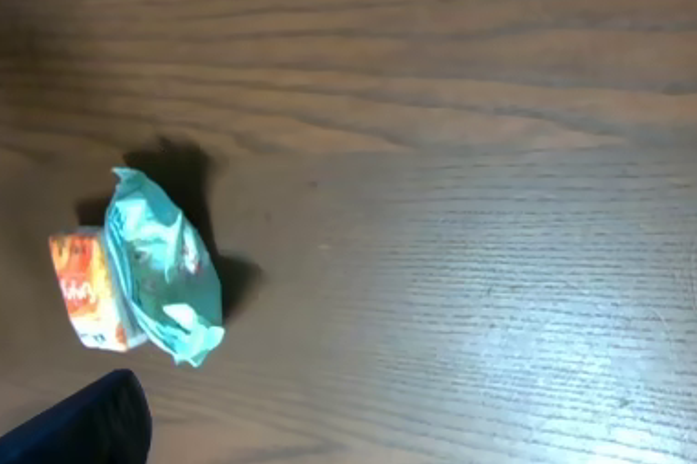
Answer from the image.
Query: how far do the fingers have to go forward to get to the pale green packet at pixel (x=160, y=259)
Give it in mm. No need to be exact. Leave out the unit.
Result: 208
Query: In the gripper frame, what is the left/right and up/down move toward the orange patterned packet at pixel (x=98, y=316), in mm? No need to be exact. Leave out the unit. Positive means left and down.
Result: +200, +147
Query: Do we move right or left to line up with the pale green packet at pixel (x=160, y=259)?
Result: left
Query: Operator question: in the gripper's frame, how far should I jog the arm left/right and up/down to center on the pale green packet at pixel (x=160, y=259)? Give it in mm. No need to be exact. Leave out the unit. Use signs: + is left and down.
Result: +150, +102
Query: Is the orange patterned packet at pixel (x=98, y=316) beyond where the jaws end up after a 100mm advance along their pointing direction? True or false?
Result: true
